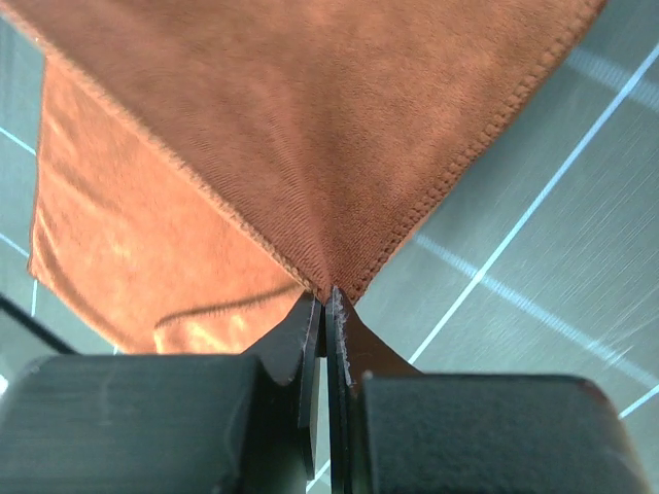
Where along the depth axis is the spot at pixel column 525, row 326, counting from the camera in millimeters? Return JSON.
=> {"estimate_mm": 220}
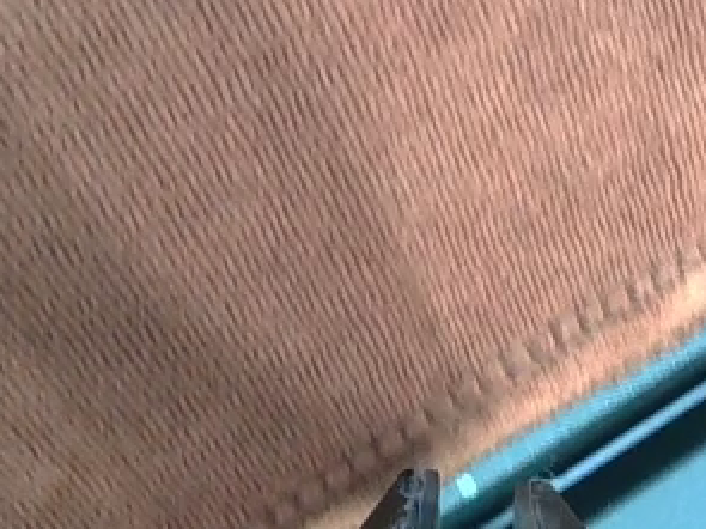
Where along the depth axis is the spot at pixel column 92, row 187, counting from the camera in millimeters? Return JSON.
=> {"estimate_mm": 118}
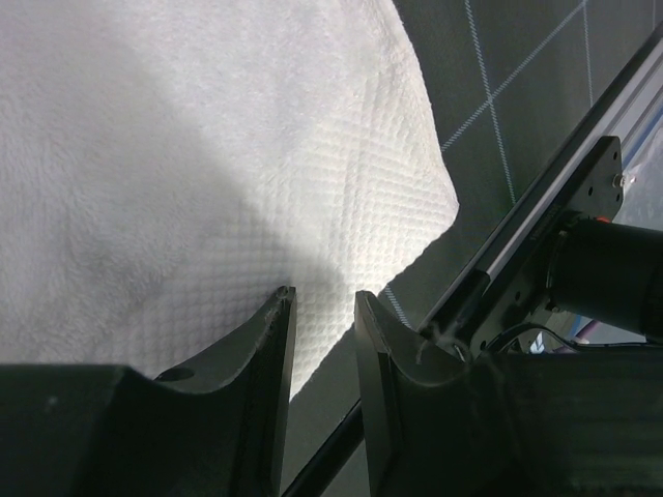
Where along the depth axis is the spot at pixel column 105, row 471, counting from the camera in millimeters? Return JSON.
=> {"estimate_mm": 32}
